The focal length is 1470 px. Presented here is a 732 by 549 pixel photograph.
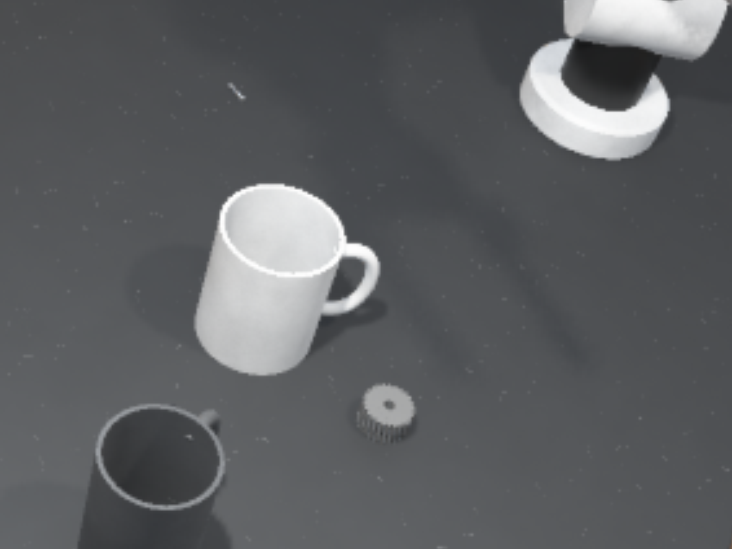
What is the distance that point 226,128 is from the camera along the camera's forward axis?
1240 mm

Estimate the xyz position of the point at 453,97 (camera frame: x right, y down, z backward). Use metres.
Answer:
(0.078, -0.158, -1.344)

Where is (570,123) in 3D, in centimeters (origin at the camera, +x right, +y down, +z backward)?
(17.7, -13.1, -131.1)

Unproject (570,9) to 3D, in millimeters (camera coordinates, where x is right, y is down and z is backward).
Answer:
(174, -226, -1296)

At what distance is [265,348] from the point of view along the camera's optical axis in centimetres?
104.4

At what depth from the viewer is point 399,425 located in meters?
1.040

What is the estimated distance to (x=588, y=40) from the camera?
4.185ft

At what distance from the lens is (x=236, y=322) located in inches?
40.58

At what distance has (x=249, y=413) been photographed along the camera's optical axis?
1.040m

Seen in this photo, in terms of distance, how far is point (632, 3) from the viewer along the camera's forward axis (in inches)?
48.59

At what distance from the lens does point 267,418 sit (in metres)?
1.041

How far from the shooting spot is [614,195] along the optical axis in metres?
1.305
